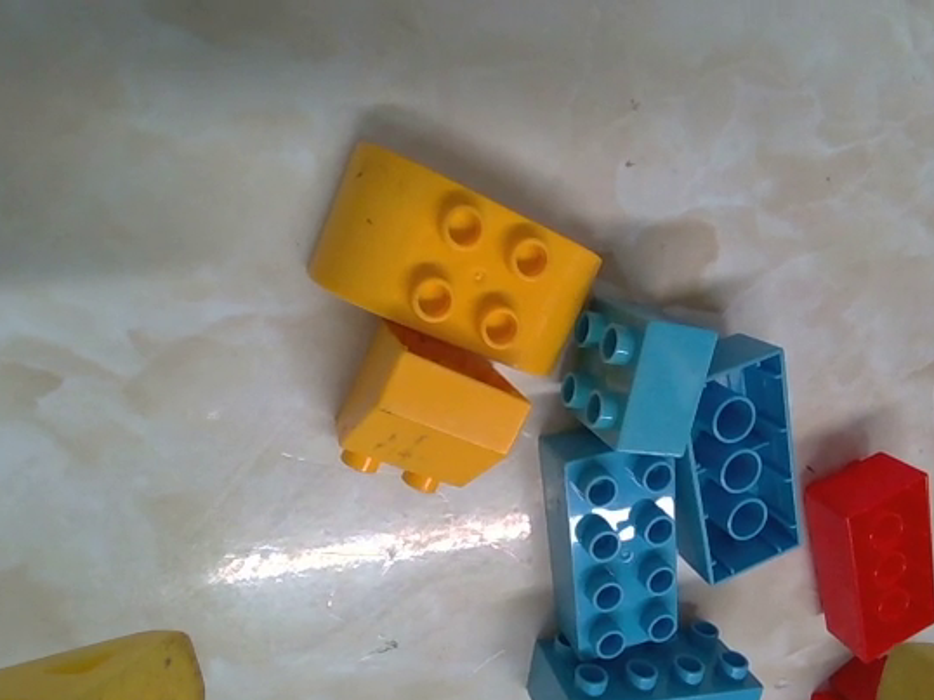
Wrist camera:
If the image were flipped left-to-right, on which side of the yellow bricks near [457, 261] would the blue bricks near [643, 572] be, right or left?
left
If this camera image were flipped horizontally twice, which side of the yellow bricks near [457, 261] would the blue bricks near [643, 572] be on: right or left?
right
